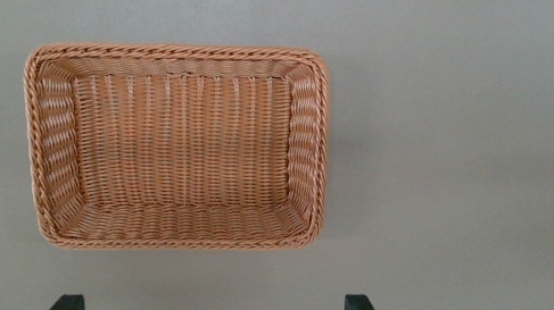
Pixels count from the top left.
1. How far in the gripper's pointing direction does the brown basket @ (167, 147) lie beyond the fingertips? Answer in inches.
about 16.1 in
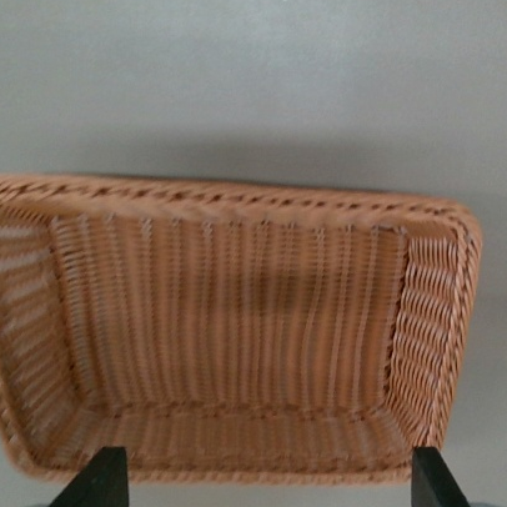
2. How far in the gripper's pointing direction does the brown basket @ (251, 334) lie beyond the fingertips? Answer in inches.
about 9.5 in
